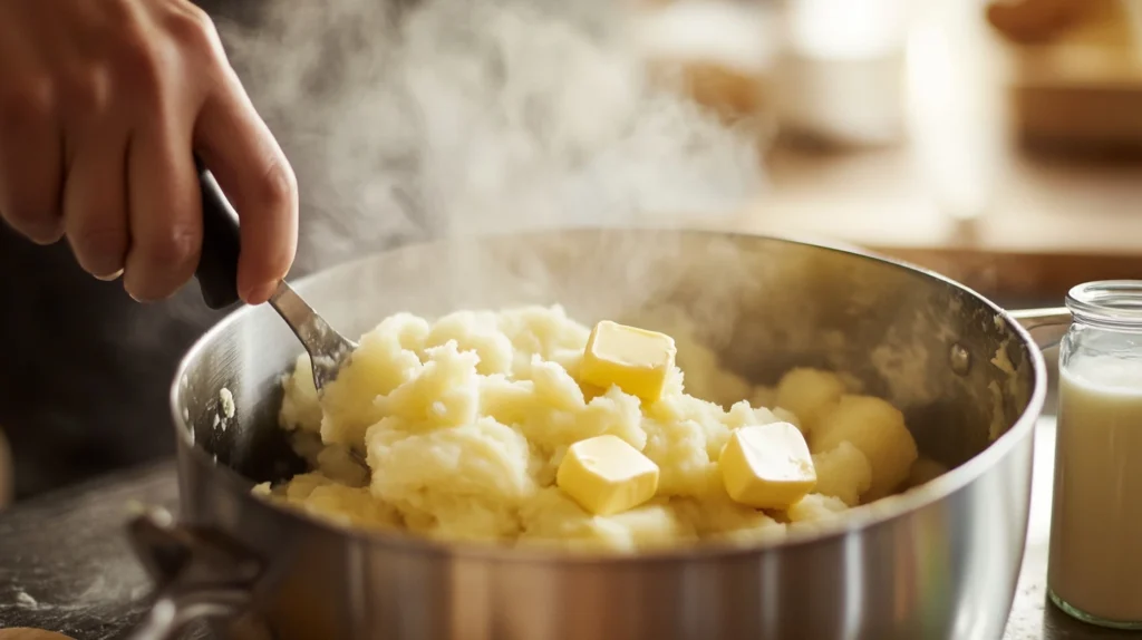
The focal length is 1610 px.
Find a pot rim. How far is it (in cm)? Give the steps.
Pixel: (669, 554)
Endpoints: (183, 445), (1033, 432)
Size in the image = √((1033 − 183)² + (445 − 432)²) = 850 px
True size ≈ 24.5 cm
Depth = focal length × true size ÷ size in the image = 1610 × 24.5 ÷ 850 = 46.4 cm
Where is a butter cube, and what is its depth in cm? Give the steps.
Pixel: (607, 475)
Endpoints: (560, 468), (657, 483)
Size in the image = √((657 − 560)² + (483 − 468)²) = 98 px
True size ≈ 3.3 cm
Depth = focal length × true size ÷ size in the image = 1610 × 3.3 ÷ 98 = 54.2 cm
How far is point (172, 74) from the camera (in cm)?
56.0
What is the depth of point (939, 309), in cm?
61.9
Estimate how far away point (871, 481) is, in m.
0.622
